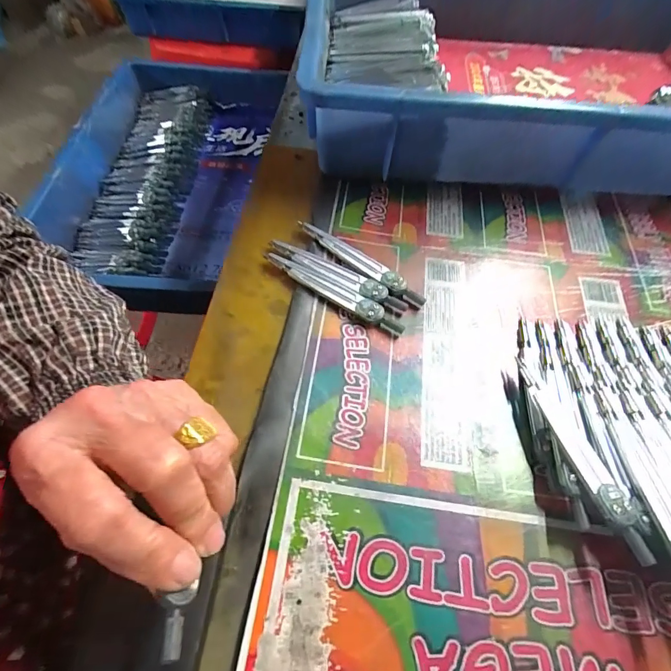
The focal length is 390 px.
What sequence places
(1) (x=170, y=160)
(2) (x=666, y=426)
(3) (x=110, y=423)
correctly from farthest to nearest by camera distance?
1. (1) (x=170, y=160)
2. (2) (x=666, y=426)
3. (3) (x=110, y=423)

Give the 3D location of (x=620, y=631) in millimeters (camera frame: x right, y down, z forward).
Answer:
(132, 137, 180)

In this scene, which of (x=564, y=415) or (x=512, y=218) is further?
(x=512, y=218)

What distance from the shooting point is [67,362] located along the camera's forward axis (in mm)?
216

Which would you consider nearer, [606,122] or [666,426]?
[666,426]

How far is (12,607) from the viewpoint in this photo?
22.0 centimetres

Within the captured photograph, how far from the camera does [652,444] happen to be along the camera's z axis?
0.657 ft

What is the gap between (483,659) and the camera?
17.3 cm

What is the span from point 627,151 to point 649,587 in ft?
0.93

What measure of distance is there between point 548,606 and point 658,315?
0.689 feet

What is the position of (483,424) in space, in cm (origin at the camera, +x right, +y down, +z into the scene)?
(8.7, 5.2, 22.8)

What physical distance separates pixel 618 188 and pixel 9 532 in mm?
500

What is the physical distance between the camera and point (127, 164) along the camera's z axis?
54.8 centimetres

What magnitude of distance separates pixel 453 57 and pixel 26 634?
1.986ft

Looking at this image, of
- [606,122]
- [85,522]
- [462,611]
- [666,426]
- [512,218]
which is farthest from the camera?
[512,218]

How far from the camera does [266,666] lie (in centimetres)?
16.7

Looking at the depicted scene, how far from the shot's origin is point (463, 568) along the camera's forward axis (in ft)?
0.63

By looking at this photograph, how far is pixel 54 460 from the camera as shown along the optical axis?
13.7 cm

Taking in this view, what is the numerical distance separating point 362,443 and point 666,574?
0.16 metres

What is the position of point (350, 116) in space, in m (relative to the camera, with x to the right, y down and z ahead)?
(0.011, -0.153, 0.272)

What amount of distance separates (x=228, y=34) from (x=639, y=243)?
80.4 cm

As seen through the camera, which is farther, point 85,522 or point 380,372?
point 380,372

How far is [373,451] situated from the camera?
21.7 cm
